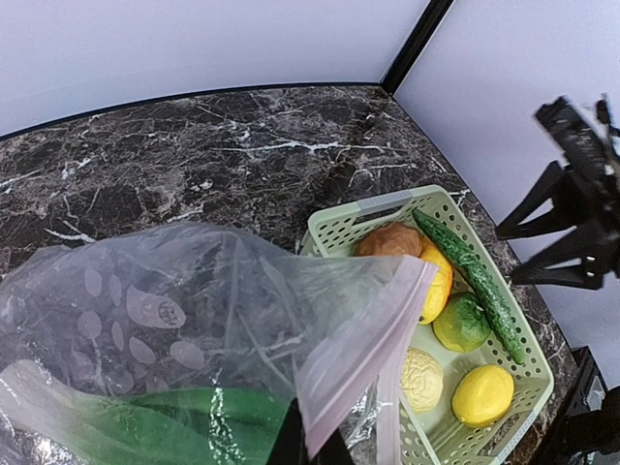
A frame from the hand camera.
measured depth of the spot at pixel x=408, y=386 (centimetres): 25.5
depth offset the zip-top bag at x=164, y=320 relative to the spot at pixel x=100, y=407 (centimetres): 7.1
camera range to the spot at pixel x=213, y=377 (centimetres): 24.2
